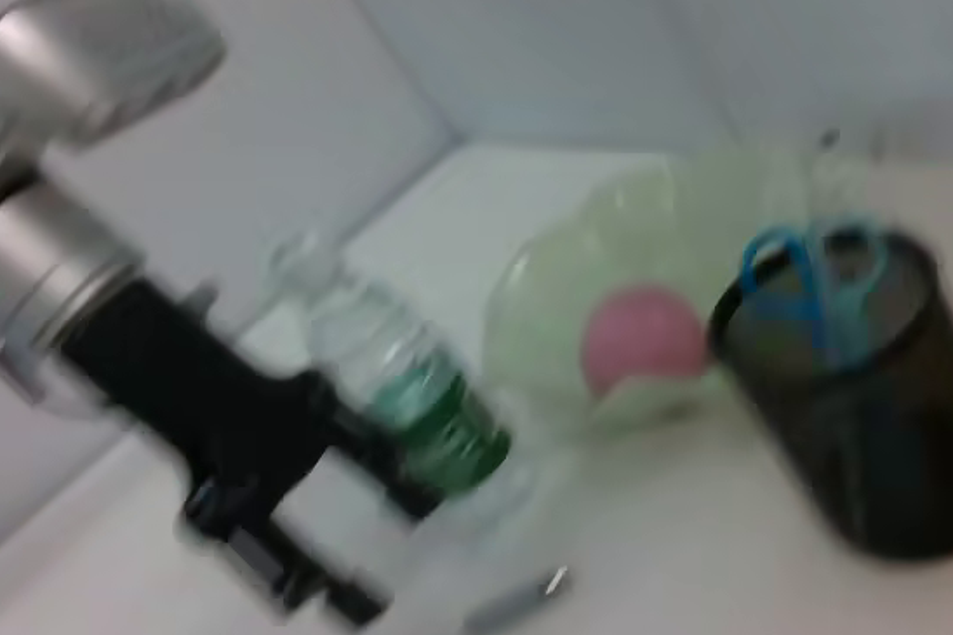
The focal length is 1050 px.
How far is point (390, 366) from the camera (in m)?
0.50
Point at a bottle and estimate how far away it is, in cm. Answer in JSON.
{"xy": [423, 399], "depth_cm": 50.1}
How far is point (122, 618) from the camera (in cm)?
66.8
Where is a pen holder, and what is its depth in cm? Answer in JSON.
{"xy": [873, 406], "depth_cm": 35.0}
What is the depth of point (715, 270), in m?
0.60
